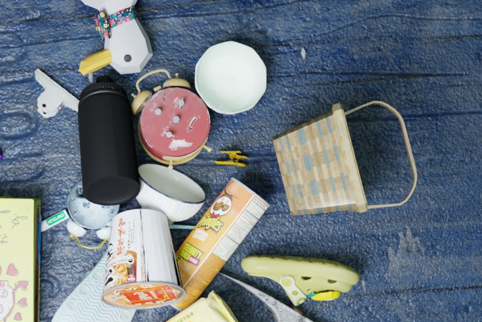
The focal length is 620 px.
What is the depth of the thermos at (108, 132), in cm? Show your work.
Opposite edges: (104, 75), (112, 204)
Actual size across the view ≈ 20.0 cm
Size in the image = √((112 − 104)² + (204 − 75)²) = 129 px
Distance from the camera = focal length × actual size / size in the image = 620 × 20.0 / 129 = 96.1 cm
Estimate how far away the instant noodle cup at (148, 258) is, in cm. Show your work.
Opposite edges: (143, 208), (143, 309)
Actual size across the view ≈ 14.9 cm
Size in the image = 309 − 208 = 101 px
Distance from the camera = focal length × actual size / size in the image = 620 × 14.9 / 101 = 91.5 cm
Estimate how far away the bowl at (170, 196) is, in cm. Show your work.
Opposite edges: (138, 169), (203, 203)
Actual size across the view ≈ 11.8 cm
Size in the image = √((203 − 138)² + (203 − 169)²) = 73 px
Distance from the camera = focal length × actual size / size in the image = 620 × 11.8 / 73 = 100.2 cm
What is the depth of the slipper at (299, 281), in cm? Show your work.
Opposite edges: (242, 268), (359, 276)
Actual size across the view ≈ 18.9 cm
Size in the image = √((359 − 242)² + (276 − 268)²) = 117 px
Distance from the camera = focal length × actual size / size in the image = 620 × 18.9 / 117 = 100.2 cm
